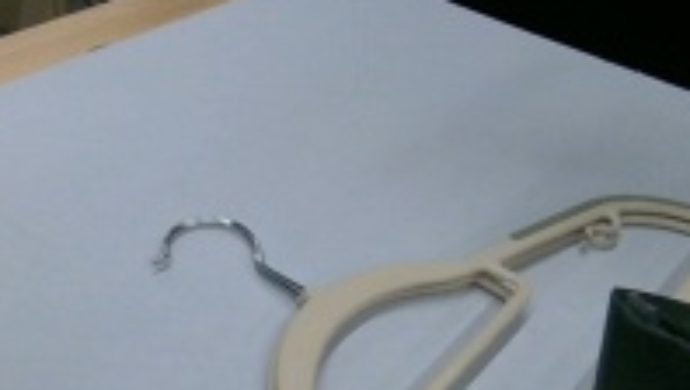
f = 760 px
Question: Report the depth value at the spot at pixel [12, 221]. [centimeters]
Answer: 36.1 cm.

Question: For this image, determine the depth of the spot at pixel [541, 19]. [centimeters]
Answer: 107.7 cm.

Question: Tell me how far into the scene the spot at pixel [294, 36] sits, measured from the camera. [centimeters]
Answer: 57.5 cm.

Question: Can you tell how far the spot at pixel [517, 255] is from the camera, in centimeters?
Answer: 39.7 cm.

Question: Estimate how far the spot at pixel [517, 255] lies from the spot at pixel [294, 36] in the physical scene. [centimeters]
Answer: 26.2 cm.

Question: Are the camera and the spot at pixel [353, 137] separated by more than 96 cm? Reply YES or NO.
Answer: NO.

